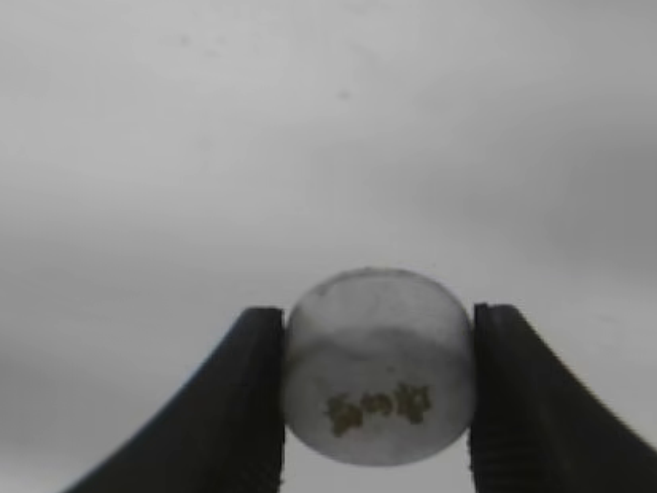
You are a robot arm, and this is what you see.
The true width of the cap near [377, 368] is 27 mm.
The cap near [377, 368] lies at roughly 107 mm from the camera.
